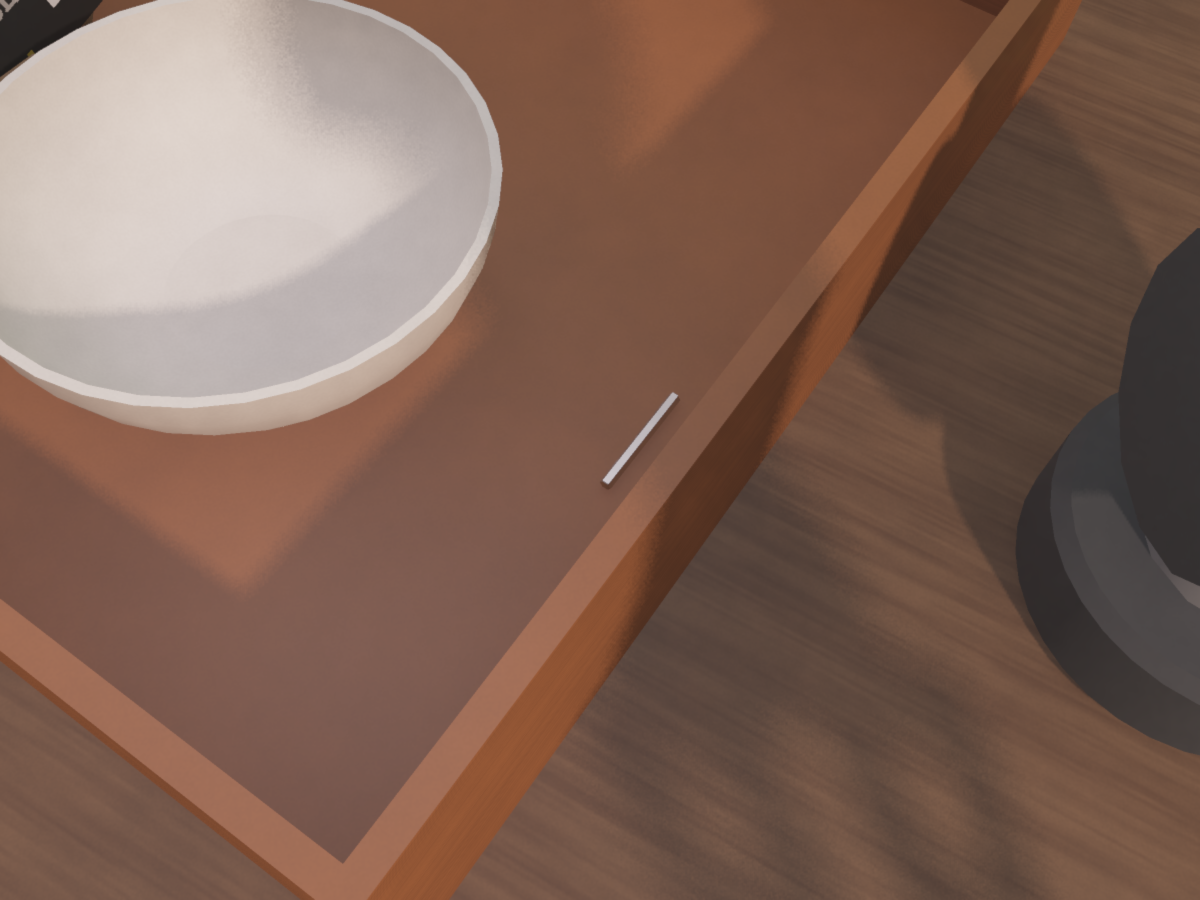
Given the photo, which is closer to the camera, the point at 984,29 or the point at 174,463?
the point at 174,463

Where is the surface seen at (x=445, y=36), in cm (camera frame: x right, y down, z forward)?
(-5.7, -15.3, 43.4)

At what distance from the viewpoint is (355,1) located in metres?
0.442

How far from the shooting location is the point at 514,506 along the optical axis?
33.6 centimetres

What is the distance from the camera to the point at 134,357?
1.143ft

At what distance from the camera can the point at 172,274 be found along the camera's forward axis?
0.368 m

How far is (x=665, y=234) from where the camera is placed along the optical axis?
389 mm

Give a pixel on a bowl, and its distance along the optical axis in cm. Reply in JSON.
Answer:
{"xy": [237, 210], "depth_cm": 38.2}

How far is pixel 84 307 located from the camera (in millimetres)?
350

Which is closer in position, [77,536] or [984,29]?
[77,536]

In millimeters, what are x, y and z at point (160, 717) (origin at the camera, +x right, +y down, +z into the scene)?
(-113, 69, 301)

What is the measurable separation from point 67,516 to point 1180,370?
28.9cm

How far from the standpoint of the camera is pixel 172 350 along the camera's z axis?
35.3 cm

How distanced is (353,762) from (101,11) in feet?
0.995

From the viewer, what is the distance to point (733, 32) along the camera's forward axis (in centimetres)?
44.0

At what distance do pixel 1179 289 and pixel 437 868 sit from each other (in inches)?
8.16

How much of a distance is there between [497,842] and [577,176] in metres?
0.221

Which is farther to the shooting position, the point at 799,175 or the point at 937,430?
the point at 799,175
